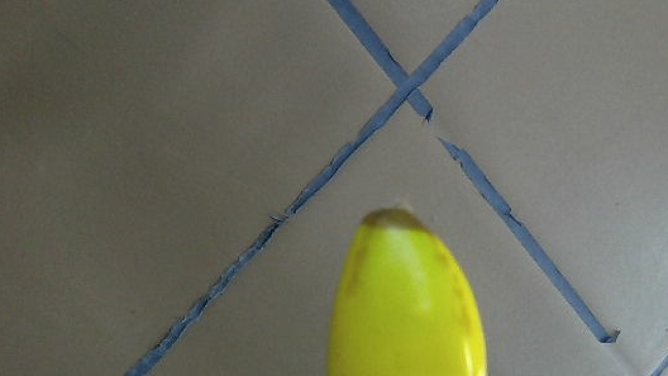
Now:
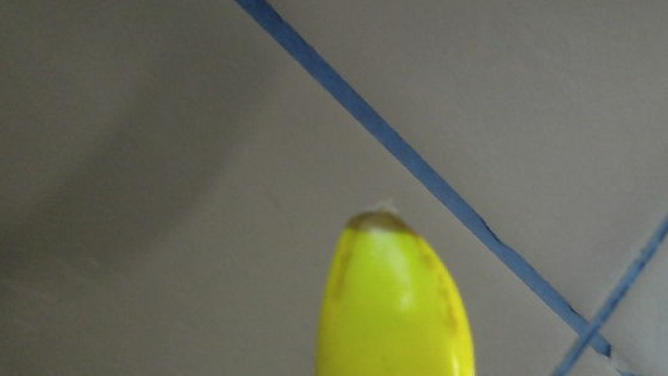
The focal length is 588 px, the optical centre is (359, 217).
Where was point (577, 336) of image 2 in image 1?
[395, 89]
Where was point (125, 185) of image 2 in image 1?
out of view
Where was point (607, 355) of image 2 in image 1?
[429, 119]
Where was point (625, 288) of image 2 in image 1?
[453, 46]
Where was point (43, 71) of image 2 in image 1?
out of view
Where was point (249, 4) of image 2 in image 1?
out of view
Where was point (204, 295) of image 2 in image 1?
out of view
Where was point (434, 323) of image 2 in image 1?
moved
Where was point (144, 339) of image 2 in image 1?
out of view
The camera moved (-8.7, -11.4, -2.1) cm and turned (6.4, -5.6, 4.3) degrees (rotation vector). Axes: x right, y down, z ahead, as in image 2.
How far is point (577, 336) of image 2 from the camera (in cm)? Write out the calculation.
Same point in image 1: (395, 89)
Lens distortion: small
Corrected for the turn = (395, 89) rotated by (-6.4, 5.6, -4.3) degrees = (445, 151)
Shift in y = 151 - 336 = -185 px
Pixels from centre = 151 - 217 = -66 px
Depth = (focal length × move down - pixels from centre × move ahead) / shift = (588 × (-11.4) - (-66) × (-2.1)) / (-185) = (-6703.2 - 138.6) / (-185) = -6841.8 / (-185) = 37.0 cm
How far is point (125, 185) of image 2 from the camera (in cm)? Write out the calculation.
Same point in image 1: out of view, so can't triangulate
Estimated depth ≈ 26.7 cm
